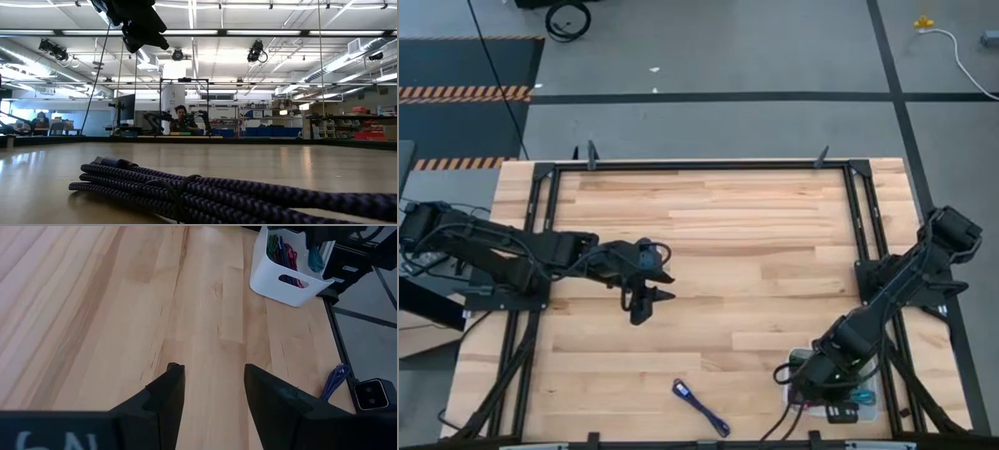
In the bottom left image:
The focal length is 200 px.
Query: What depth would a depth sensor at the camera report for the bin seen at (x=269, y=278), in cm?
Result: 39.4 centimeters
Query: What depth would a depth sensor at the camera report for point (x=249, y=335), in cm?
Result: 36.3 centimeters
Query: What depth would a depth sensor at the camera report for point (x=357, y=249), in cm?
Result: 58.1 centimeters
Query: What depth would a depth sensor at the camera report for point (x=67, y=336), in cm?
Result: 28.7 centimeters
Query: What depth would a depth sensor at the camera report for point (x=21, y=372), in cm?
Result: 25.2 centimeters
Query: What depth would a depth sensor at the camera report for point (x=314, y=330), in cm?
Result: 40.9 centimeters
